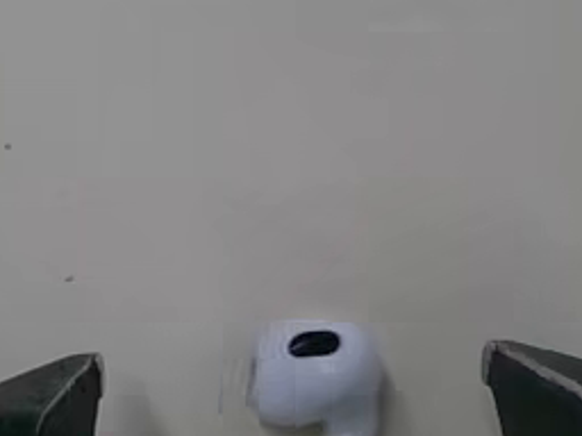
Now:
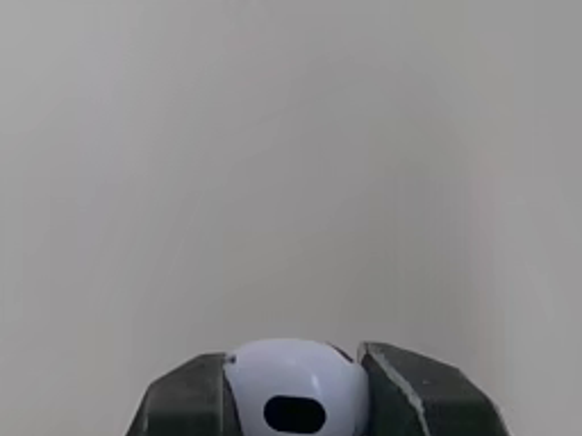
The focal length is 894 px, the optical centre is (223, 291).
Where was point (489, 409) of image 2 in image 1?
on the gripper
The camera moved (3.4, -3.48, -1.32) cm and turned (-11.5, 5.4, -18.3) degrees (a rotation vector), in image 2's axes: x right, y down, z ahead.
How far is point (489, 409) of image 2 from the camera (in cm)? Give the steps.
Match in image 1: it moves with the camera, so can't triangulate
Depth: about 7.8 cm
